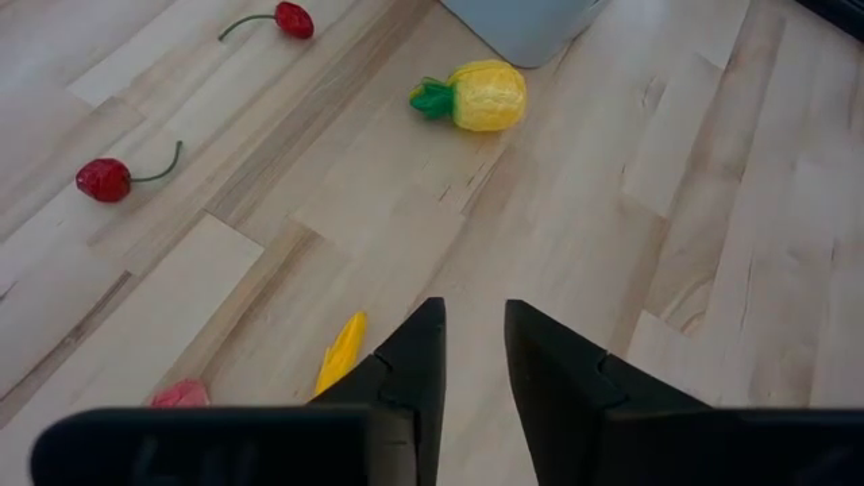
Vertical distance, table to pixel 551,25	28 mm.
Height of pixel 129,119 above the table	0 mm.
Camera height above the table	265 mm.
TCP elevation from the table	160 mm.
